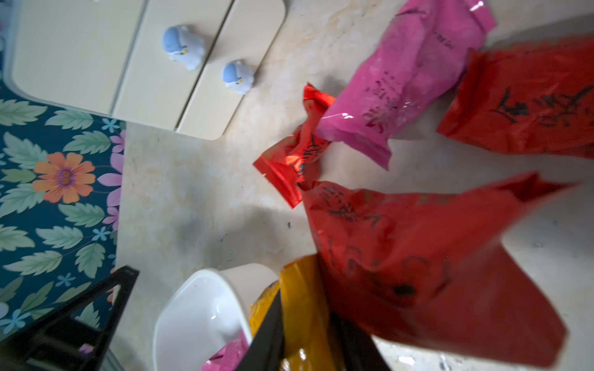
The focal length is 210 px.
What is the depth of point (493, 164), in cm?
13.0
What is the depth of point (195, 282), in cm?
19.0
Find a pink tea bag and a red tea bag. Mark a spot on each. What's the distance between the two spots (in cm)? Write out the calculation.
Pink tea bag: pixel (415, 66), depth ≈ 12.4 cm
Red tea bag: pixel (287, 164), depth ≈ 16.8 cm
Difference across the image ≈ 9.3 cm
Depth difference = 16.8 − 12.4 = 4.4 cm
Straight-line distance = √(difference across the image² + depth difference²) = √(9.3² + 4.4²) = 10.3 cm
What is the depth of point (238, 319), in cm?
24.0
